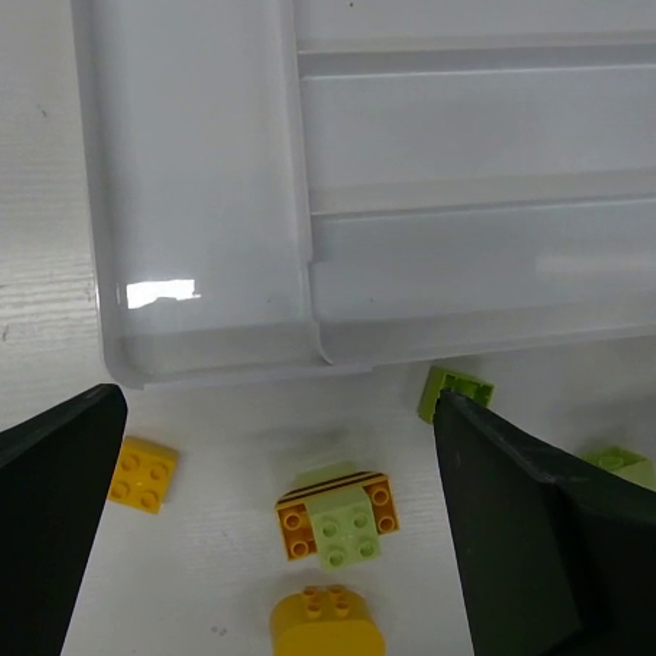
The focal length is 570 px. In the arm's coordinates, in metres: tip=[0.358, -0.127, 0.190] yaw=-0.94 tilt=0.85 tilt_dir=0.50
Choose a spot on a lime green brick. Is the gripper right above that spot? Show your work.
Lime green brick: at (627, 464)
Spot straight below the gripper: (240, 353)
Gap right in the picture ≈ 0.231 m
Gap up in the picture ≈ -0.066 m
Picture right, in the arm's axes = (cos(yaw), sin(yaw)) = (cos(-0.94), sin(-0.94)) = (0.590, -0.808)
Picture up, in the arm's axes = (-sin(yaw), cos(yaw)) = (0.808, 0.590)
Move = gap right × picture right + gap up × picture up = 0.231 × (0.590, -0.808) + (-0.066) × (0.808, 0.590) = (0.083, -0.226) m
Target = tip + move = (0.358, -0.127) + (0.083, -0.226) = (0.441, -0.353) m
Distance to move = √(0.083² + (-0.226)²) = 0.241 m
Lined up (within 0.02 m)? 0.241 ≥ 0.02, so no
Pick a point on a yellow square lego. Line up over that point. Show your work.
Yellow square lego: at (146, 464)
Spot straight below the gripper: (240, 353)
Gap right in the picture ≈ -0.050 m
Gap up in the picture ≈ -0.060 m
Picture right, in the arm's axes = (cos(yaw), sin(yaw)) = (cos(-0.94), sin(-0.94)) = (0.590, -0.808)
Picture up, in the arm's axes = (-sin(yaw), cos(yaw)) = (0.808, 0.590)
Move = gap right × picture right + gap up × picture up = -0.050 × (0.590, -0.808) + (-0.060) × (0.808, 0.590) = (-0.078, 0.005) m
Target = tip + move = (0.358, -0.127) + (-0.078, 0.005) = (0.280, -0.122) m
Distance to move = √((-0.078)² + 0.005²) = 0.078 m
Lined up before moving (within 0.02 m)? 0.078 ≥ 0.02, so no
